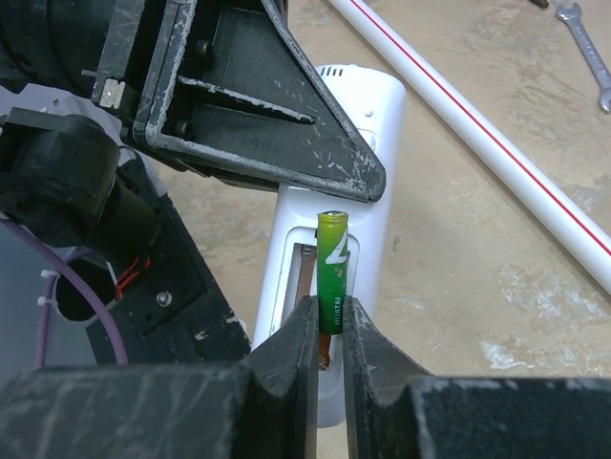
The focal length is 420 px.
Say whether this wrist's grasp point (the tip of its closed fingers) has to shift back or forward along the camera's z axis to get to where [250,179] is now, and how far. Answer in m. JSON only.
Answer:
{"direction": "forward", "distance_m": 0.033}

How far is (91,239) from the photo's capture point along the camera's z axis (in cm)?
35.6

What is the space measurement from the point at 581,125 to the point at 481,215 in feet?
0.372

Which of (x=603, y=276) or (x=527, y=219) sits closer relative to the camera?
(x=603, y=276)

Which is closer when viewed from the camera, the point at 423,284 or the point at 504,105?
the point at 423,284

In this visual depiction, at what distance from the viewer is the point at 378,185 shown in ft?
0.479

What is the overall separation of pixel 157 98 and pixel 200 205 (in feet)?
0.923

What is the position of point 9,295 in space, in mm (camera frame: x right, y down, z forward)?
(-306, 69, 450)

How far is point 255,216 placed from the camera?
388 millimetres

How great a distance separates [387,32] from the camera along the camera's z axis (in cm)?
40.0

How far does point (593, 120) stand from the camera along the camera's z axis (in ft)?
1.039

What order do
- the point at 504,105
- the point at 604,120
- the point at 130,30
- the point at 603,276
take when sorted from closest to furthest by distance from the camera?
the point at 130,30, the point at 603,276, the point at 604,120, the point at 504,105

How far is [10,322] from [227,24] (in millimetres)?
418

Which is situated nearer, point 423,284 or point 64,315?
point 423,284

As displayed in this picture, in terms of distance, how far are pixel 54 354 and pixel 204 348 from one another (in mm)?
156

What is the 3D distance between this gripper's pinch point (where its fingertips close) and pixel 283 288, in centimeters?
2.2

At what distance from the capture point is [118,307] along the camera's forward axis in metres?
0.391

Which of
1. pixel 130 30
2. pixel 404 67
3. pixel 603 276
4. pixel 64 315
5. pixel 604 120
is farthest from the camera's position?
pixel 64 315

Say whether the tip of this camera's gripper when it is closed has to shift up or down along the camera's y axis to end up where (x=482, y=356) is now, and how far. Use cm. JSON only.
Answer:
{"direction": "down", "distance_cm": 5.8}

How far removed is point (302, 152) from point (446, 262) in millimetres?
198

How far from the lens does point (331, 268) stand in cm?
14.0

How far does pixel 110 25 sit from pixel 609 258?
0.958 feet

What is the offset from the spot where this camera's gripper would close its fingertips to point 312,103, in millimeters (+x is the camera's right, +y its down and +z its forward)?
(-7, -74, 3)

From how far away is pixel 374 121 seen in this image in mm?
156

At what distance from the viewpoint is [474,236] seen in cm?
30.9

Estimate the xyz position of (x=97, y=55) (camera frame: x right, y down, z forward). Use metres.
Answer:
(-0.079, -0.066, 0.165)

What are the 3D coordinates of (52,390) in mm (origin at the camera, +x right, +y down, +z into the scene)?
(-20, 13, 34)
